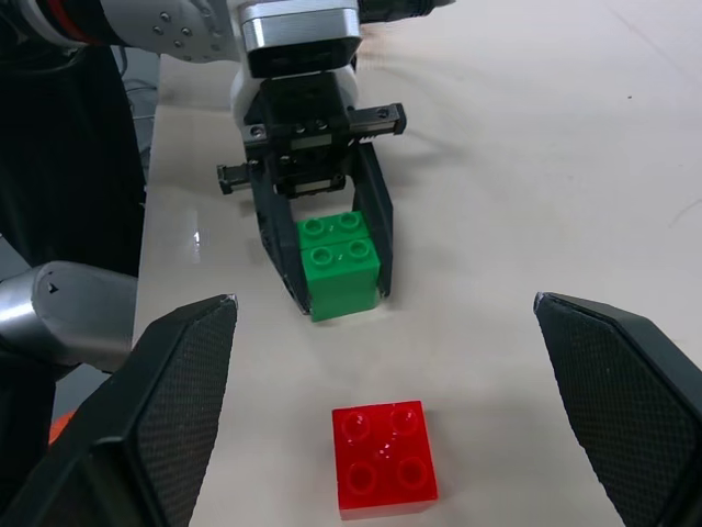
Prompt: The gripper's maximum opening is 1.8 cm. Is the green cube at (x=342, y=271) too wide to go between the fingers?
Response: Yes

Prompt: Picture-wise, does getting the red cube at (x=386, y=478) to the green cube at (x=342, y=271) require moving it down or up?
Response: Up

